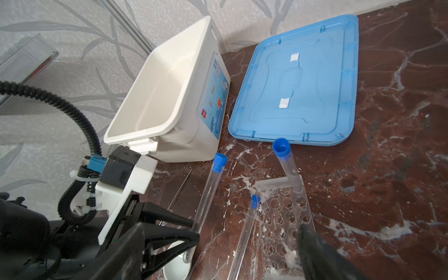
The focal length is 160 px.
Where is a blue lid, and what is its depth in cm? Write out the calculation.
Location: (296, 101)
Endpoints: (246, 73), (356, 82)
Span in the image = sqrt((356 - 246)^2 + (82 - 73)^2) = 110 px
Physical span: about 25.7 cm
Depth = focal length * physical span / span in the image = 160 * 25.7 / 110 = 37.4 cm
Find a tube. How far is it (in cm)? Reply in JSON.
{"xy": [220, 160], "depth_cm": 19.2}
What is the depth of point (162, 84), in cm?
50.9
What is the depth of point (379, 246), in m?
0.198
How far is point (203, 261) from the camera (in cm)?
29.6
